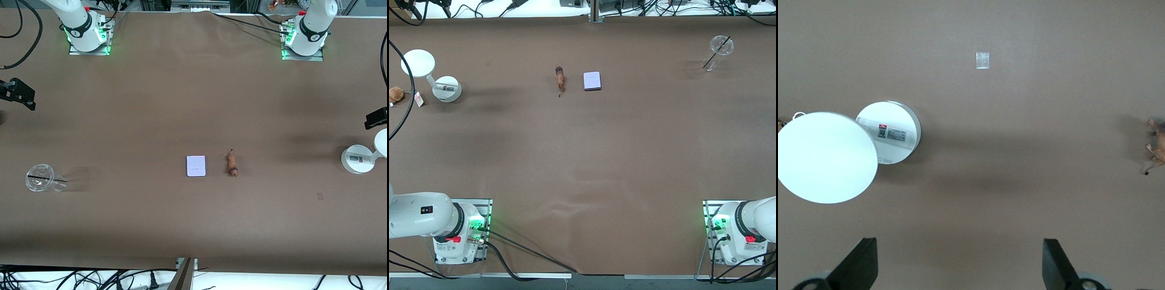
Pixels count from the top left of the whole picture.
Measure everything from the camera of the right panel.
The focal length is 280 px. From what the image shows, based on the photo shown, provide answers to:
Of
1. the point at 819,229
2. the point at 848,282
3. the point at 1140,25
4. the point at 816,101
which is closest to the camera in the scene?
the point at 848,282

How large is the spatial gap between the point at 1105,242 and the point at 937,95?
1.522 ft

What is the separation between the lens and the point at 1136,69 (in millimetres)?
511

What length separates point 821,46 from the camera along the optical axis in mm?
521

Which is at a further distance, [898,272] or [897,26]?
[898,272]

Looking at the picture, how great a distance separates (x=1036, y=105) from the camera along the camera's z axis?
0.53 metres

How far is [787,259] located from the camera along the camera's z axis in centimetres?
62.3

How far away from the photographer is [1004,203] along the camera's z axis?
0.58 m

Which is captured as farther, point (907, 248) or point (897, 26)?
point (907, 248)

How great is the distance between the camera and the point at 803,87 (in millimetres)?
539

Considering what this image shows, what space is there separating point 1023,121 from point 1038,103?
0.04 meters

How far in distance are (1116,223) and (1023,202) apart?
0.20 meters

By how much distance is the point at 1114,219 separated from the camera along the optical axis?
57.9cm

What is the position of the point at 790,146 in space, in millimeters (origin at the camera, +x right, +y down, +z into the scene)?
(-213, 2, 334)

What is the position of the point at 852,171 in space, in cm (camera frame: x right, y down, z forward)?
(-14.7, 3.3, 35.4)

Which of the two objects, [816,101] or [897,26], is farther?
[816,101]

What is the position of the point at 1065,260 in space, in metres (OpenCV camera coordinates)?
(0.042, 0.052, 0.125)

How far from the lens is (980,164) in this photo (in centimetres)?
56.1

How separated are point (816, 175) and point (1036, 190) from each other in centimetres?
39.4

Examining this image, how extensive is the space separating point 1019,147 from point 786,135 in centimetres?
38.1

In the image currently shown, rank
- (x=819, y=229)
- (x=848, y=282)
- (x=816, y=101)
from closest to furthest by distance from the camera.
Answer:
(x=848, y=282), (x=816, y=101), (x=819, y=229)

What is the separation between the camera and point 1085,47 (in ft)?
1.66

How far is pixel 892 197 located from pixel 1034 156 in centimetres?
30.0
